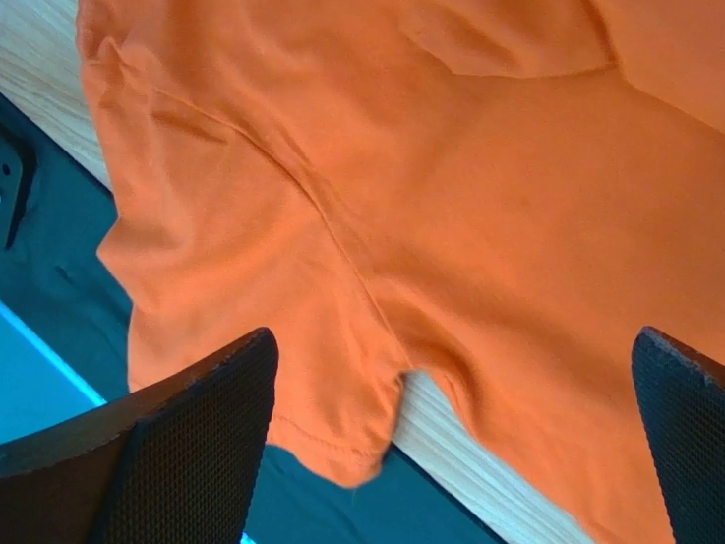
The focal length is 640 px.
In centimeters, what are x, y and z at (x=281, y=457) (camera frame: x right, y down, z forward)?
(-3.9, 9.4, 33.2)

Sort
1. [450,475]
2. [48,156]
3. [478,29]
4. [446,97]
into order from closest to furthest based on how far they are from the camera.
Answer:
[478,29], [446,97], [450,475], [48,156]

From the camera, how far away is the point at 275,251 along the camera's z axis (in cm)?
29.2

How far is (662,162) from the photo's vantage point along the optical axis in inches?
7.59

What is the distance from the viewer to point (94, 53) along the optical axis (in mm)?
300

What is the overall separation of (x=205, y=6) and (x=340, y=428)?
19.2 centimetres

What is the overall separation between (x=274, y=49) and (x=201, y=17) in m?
0.037

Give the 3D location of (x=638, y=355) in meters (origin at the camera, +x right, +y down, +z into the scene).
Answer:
(0.064, 0.019, 0.139)

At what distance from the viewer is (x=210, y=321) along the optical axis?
1.076 feet

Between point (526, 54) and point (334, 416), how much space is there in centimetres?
18.5

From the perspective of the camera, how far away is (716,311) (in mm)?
198

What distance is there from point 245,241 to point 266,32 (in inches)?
3.59

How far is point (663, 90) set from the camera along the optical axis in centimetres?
18.2

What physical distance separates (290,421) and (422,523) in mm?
80

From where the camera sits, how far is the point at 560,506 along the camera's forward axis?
250 mm

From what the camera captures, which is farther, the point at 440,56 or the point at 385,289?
the point at 385,289

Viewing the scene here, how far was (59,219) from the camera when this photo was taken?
0.365 metres

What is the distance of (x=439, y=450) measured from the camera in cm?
28.1

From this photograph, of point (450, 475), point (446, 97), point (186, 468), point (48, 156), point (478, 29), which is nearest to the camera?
point (186, 468)

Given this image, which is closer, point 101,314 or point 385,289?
point 385,289

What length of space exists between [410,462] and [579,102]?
17.7 cm

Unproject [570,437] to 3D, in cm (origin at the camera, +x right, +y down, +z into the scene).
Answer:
(8.0, 6.4, 23.6)

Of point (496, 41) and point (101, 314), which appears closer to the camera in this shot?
point (496, 41)
